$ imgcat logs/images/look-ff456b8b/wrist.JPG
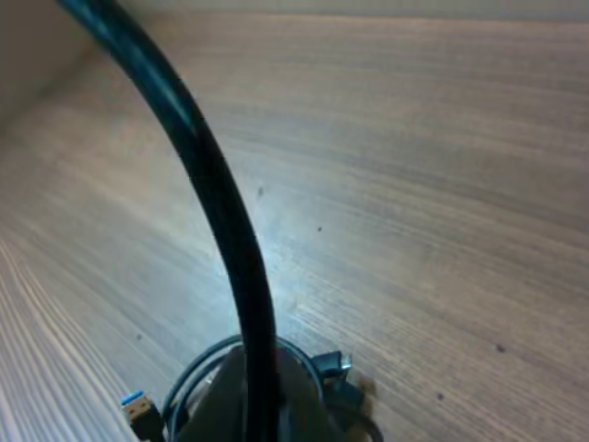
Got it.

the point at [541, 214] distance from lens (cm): 29.9
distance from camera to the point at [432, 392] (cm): 25.3
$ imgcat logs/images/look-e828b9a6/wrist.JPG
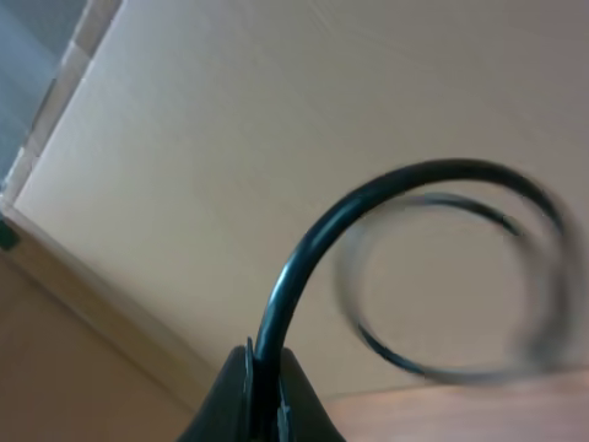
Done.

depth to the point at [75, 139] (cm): 64.4
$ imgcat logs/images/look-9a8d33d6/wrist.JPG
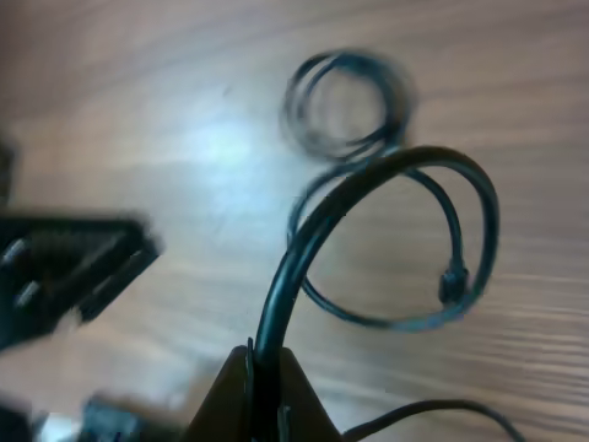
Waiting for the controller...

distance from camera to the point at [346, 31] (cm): 45.0
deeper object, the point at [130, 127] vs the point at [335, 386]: point at [130, 127]
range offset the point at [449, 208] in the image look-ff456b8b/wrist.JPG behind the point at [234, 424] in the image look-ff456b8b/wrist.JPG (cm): 26.4
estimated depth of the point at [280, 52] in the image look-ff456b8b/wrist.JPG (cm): 54.2
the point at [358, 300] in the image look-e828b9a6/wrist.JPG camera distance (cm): 65.2
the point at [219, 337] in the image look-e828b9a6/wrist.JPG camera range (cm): 86.6
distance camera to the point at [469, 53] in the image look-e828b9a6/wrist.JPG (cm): 39.4
